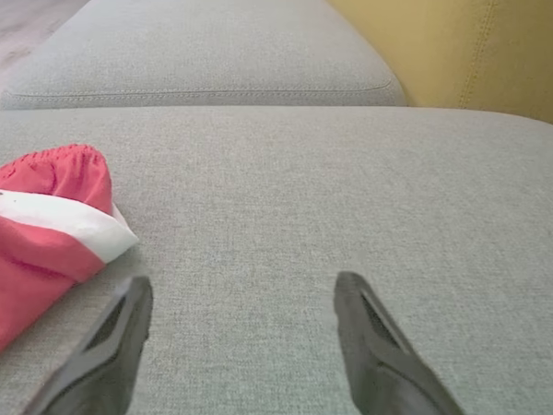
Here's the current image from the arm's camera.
camera depth of pixel (57, 175) (meters)	0.219
pixel (530, 32) depth estimate (meters)	0.544
more distant: pixel (357, 57) or pixel (157, 212)	pixel (357, 57)
estimated depth of pixel (27, 31) (meters)	2.165
pixel (257, 210) vs pixel (76, 8) farther	pixel (76, 8)
point-to-point distance pixel (530, 32)–pixel (357, 57) (meters)	0.209
measured distance pixel (27, 31) to pixel (76, 8) (meters)	0.539
